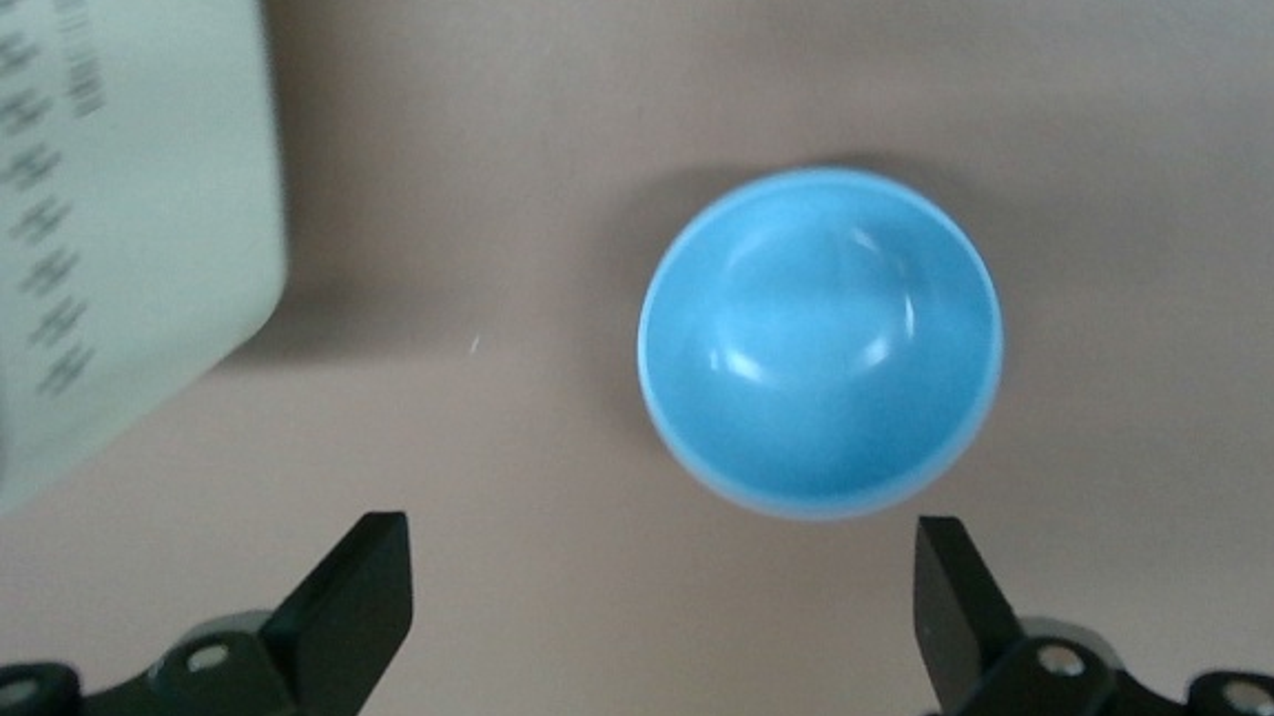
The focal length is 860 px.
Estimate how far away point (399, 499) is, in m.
0.385
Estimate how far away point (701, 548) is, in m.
0.396
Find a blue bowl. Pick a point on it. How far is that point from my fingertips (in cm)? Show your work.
Where the fingertips would meet: at (662, 567), depth ≈ 16.4 cm
Blue bowl: at (825, 333), depth ≈ 34.9 cm
Ahead = object depth − fingertip depth = 34.9 − 16.4 = 18.5 cm
Right of the fingertips ≈ 5.5 cm
Down from the fingertips ≈ -2.5 cm
Straight-line distance = √(ahead² + right² + down²) = √(18.5² + 5.5² + (-2.5)²) = 19.5 cm
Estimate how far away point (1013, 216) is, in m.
0.358
